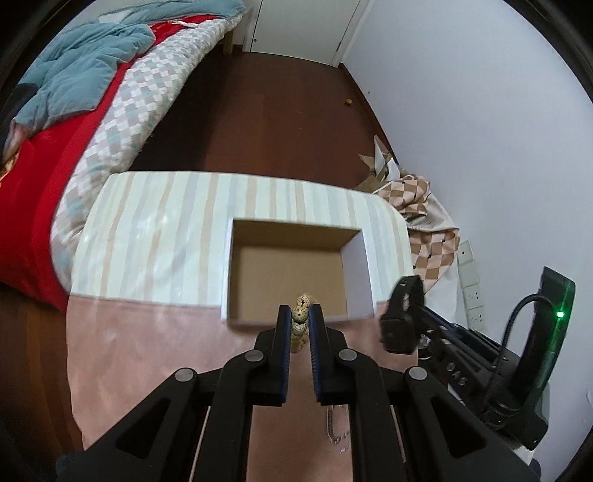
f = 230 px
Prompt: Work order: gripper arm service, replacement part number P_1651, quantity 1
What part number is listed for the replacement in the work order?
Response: The replacement part number is P_1651.

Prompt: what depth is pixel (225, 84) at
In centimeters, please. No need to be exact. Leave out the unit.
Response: 116

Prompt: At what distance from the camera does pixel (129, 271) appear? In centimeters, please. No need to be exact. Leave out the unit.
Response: 26

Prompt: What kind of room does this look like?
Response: A bedroom

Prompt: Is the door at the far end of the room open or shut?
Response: The door is shut.

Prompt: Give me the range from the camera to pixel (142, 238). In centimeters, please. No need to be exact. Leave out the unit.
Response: 28

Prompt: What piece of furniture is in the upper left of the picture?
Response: A bed

